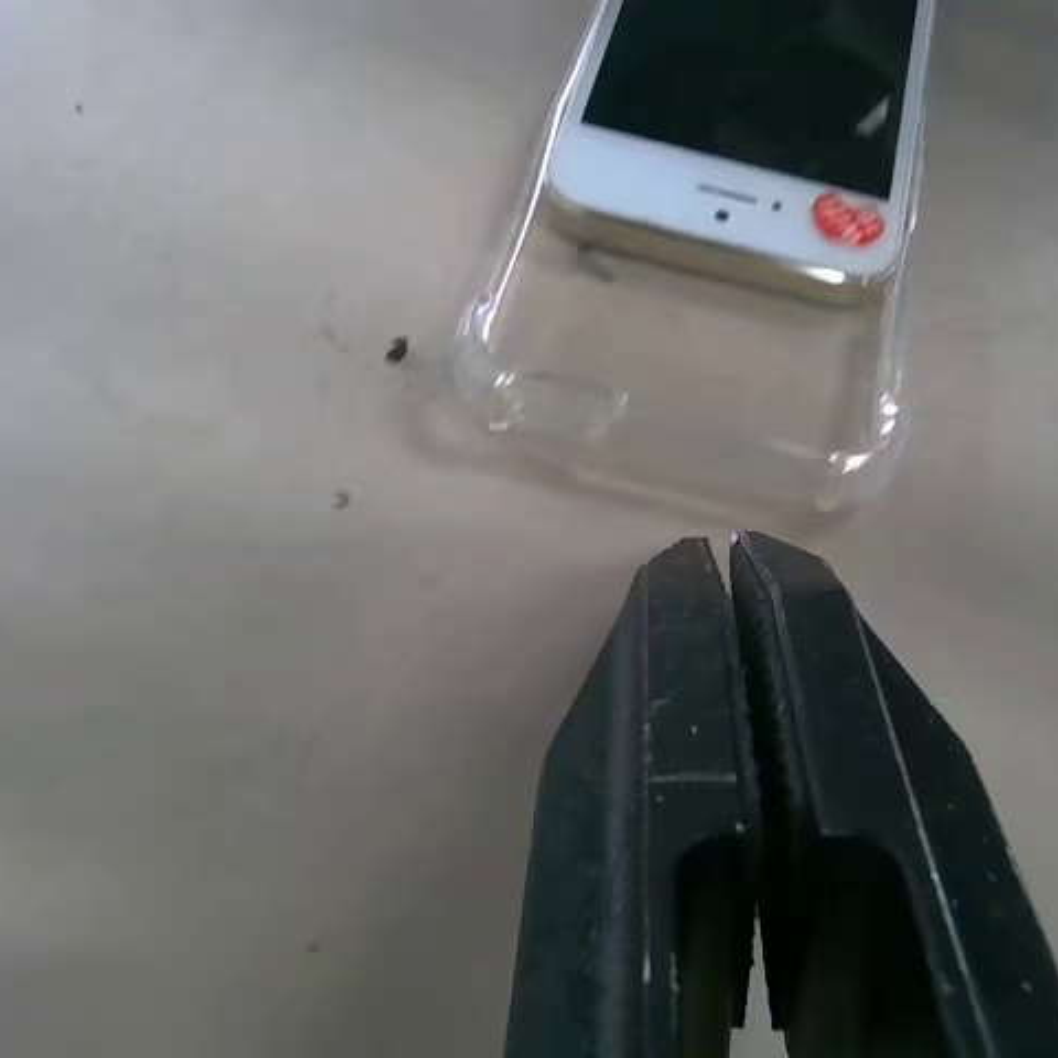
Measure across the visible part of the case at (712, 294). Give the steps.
Physical span ≈ 5.9 cm
Edges: (515, 207), (900, 377)
Span in pixels = sqrt((900 - 515)^2 + (377 - 207)^2) = 421 px
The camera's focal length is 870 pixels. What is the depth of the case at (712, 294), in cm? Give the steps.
Distance from the camera = focal length * physical span / span in pixels = 870 * 5.9 / 421 = 12.2 cm
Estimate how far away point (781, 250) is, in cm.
11.7
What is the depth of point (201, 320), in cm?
11.2
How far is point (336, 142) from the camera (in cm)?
12.5
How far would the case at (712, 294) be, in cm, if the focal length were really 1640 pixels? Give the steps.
Distance from the camera = focal length * physical span / span in pixels = 1640 * 5.9 / 421 = 23.0 cm
